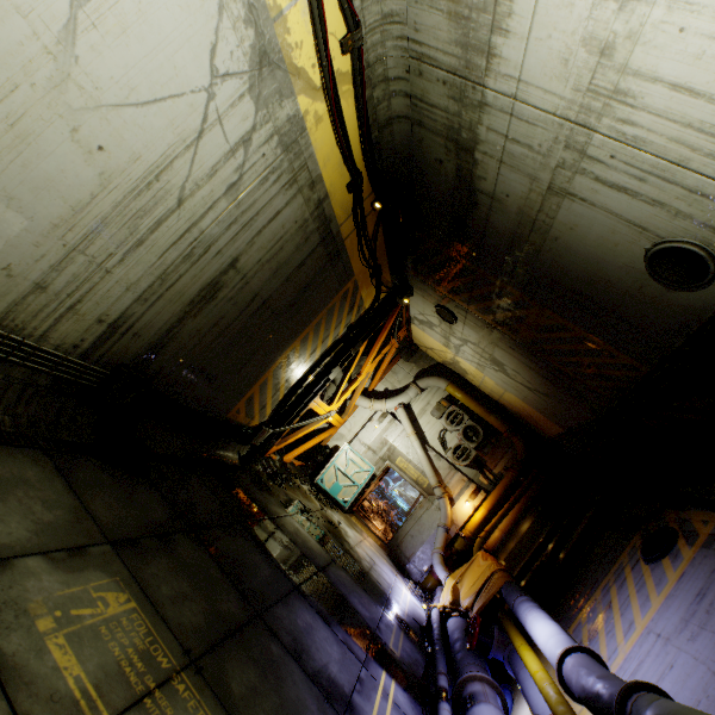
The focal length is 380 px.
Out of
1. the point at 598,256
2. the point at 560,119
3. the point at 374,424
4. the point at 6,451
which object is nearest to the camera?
the point at 6,451

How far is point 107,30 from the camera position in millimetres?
3306

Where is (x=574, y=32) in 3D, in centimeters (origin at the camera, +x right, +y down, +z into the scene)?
(224, -334, 405)

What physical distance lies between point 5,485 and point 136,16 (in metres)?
4.48

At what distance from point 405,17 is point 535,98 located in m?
2.07

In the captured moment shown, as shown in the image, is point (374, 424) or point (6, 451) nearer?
point (6, 451)

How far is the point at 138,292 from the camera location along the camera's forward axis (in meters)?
5.00

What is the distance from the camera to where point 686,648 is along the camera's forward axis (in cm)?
511

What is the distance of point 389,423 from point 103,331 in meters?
11.9

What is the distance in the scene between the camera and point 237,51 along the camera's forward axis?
421cm

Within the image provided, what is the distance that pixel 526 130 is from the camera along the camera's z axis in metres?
5.28

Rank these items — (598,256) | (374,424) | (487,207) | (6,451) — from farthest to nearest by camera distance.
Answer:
(374,424)
(487,207)
(598,256)
(6,451)

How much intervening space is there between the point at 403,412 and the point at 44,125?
44.4ft

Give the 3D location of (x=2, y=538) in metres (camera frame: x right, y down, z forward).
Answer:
(-2.98, 1.52, 3.13)

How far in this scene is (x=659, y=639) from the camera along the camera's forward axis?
5.62m

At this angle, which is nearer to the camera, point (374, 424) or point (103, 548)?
point (103, 548)

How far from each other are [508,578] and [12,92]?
1155cm

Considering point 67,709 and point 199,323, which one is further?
point 199,323

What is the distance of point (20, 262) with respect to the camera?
3.79 m

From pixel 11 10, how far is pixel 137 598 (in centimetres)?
498

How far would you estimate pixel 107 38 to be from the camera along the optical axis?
3.34 m

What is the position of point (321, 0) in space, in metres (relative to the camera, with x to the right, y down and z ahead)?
(-0.42, -4.11, 4.50)

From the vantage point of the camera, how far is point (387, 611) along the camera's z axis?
28.3ft
